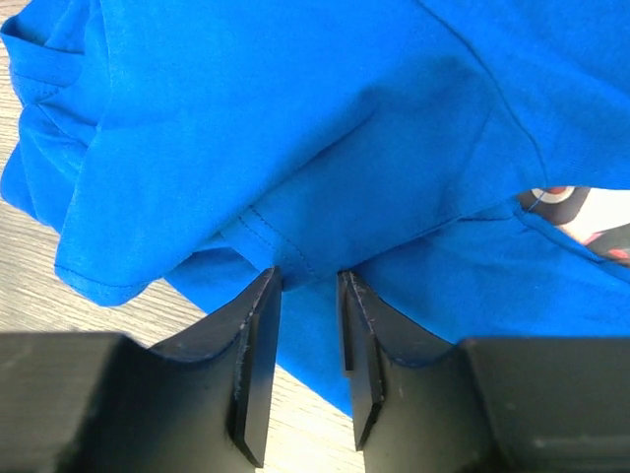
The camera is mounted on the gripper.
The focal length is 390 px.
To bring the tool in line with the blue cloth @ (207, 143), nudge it left.
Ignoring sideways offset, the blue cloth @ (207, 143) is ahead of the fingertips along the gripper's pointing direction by 33 mm.
